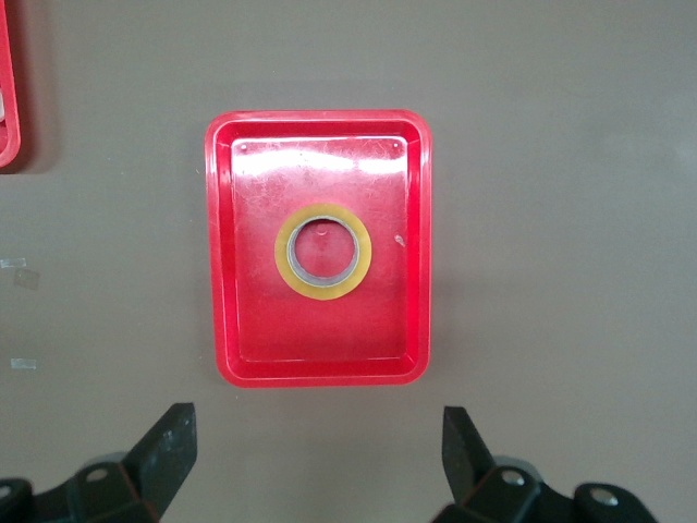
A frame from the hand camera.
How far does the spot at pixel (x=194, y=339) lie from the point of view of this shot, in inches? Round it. 21
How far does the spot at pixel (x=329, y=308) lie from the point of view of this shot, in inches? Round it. 21
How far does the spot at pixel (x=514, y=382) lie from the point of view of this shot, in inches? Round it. 22
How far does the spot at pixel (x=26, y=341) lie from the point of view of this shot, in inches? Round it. 21
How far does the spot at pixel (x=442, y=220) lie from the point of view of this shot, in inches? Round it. 21
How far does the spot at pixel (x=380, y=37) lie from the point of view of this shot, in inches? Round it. 20
